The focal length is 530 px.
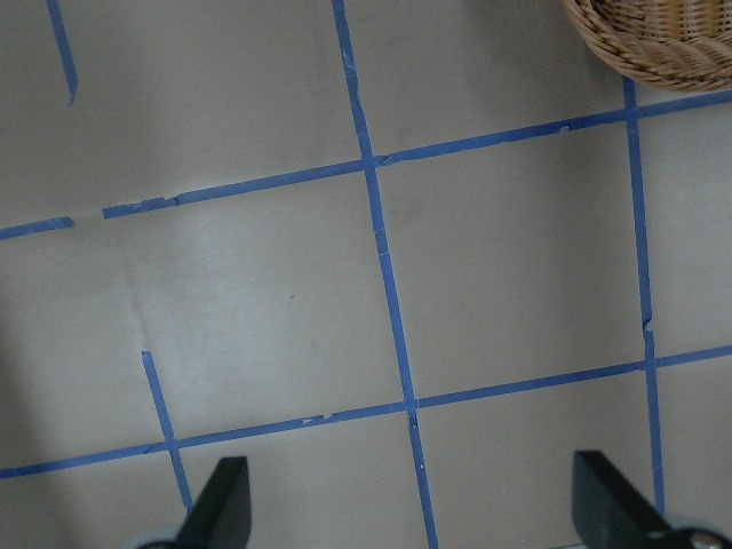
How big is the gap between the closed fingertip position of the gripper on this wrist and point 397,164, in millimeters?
355

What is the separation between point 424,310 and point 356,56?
0.775 feet

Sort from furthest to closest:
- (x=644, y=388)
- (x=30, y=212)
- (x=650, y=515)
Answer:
1. (x=644, y=388)
2. (x=30, y=212)
3. (x=650, y=515)

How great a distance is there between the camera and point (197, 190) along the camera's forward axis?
484 millimetres

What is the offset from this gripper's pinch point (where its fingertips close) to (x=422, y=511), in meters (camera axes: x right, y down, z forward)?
(0.045, 0.189, 0.392)

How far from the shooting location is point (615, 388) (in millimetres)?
522

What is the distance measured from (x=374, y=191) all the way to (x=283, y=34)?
15.4 centimetres

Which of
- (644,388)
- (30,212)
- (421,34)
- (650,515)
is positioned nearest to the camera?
(650,515)

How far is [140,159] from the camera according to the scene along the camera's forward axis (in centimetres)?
47.8

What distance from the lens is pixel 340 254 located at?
49.5 cm

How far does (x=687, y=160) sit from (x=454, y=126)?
212mm

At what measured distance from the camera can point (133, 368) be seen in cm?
52.1

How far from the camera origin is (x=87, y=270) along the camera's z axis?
500 millimetres

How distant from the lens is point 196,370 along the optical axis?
1.709 ft

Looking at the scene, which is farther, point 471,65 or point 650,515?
point 471,65

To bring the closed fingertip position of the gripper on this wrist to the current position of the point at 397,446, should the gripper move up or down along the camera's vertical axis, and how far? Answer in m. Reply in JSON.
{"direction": "down", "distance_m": 0.116}

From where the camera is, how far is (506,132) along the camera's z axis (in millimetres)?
471

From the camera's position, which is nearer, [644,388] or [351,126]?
[351,126]

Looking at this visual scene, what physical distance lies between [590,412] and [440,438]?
0.494 ft

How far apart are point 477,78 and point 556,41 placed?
7.3cm

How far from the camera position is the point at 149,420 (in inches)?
20.97

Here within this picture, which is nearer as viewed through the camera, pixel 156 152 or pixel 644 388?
pixel 156 152

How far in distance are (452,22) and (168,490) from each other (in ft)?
1.73

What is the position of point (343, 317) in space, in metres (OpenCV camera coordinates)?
(-0.024, 0.041, 0.508)

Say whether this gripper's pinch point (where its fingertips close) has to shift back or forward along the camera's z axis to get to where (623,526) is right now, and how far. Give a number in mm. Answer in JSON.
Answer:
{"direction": "back", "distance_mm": 45}

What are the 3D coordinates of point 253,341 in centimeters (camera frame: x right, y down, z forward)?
(-11.1, 6.5, 51.4)

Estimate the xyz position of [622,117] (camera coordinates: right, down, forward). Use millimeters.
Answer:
(224, -139, 468)
